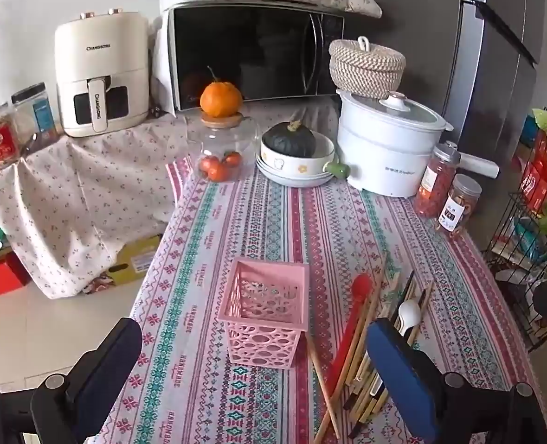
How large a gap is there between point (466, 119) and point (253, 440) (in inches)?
33.08

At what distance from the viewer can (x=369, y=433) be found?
0.749 feet

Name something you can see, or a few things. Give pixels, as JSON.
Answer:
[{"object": "empty pink perforated plastic holder", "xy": [264, 313]}]

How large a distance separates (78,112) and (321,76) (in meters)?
0.634

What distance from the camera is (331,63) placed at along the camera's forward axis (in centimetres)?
55.4

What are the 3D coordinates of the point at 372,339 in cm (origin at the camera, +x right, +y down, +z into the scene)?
(4.0, 4.6, 10.1)

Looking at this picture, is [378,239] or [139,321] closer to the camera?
[139,321]

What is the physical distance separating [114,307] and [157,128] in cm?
49.3

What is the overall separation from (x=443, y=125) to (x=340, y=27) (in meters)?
0.409

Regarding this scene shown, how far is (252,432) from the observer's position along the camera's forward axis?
0.754 feet

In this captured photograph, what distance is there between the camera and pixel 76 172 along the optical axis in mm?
559

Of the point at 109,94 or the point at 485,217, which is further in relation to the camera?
the point at 485,217

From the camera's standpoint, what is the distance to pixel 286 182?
0.566m

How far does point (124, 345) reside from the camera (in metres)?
0.083

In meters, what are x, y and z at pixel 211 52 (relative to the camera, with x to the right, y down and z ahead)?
(-0.131, -0.380, 0.543)

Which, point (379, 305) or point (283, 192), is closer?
point (379, 305)

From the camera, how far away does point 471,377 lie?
267 mm

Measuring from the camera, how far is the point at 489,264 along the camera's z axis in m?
0.575
